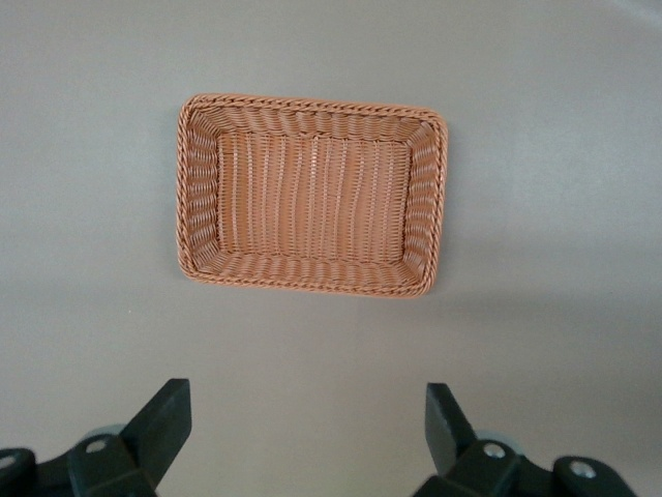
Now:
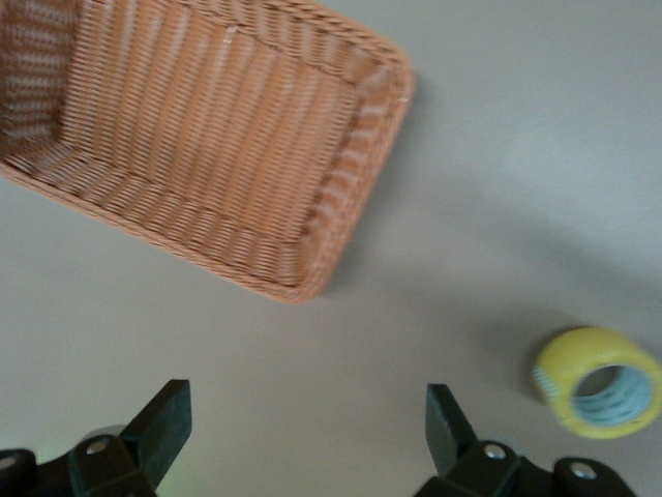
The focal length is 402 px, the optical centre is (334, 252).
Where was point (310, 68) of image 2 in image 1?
[372, 142]
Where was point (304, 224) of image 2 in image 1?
[402, 243]
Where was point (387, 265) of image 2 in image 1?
[468, 252]
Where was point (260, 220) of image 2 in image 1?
[369, 253]
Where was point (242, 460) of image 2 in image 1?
[413, 457]
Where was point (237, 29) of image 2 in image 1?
[319, 136]
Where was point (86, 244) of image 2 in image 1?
[250, 319]
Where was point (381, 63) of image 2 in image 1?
[422, 121]
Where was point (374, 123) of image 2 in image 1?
[431, 157]
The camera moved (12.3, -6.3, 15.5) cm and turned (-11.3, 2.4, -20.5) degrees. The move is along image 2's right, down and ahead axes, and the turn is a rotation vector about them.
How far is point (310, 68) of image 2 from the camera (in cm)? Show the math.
Match in image 1: (372, 142)
Lens distortion: small
With the camera's turn undone = (372, 142) rotated by (11.3, -2.4, 20.5) degrees = (411, 73)
Shift in x = 411 − 310 = 101 px
Pixels from centre = 411 − 334 = 77 px
Depth = (focal length × move right − pixels from centre × move ahead) / shift = (402 × 12.3 − 77 × 15.5) / 101 = (4944.6 − 1193.5) / 101 = 3751.1 / 101 = 37.1 cm
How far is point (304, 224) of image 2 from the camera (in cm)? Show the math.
Match in image 1: (402, 243)
Lens distortion: small
With the camera's turn undone = (402, 243) rotated by (11.3, -2.4, 20.5) degrees = (399, 186)
Shift in x = 399 − 304 = 95 px
Pixels from centre = 399 − 334 = 65 px
Depth = (focal length × move right − pixels from centre × move ahead) / shift = (402 × 12.3 − 65 × 15.5) / 95 = (4944.6 − 1007.5) / 95 = 3937.1 / 95 = 41.4 cm
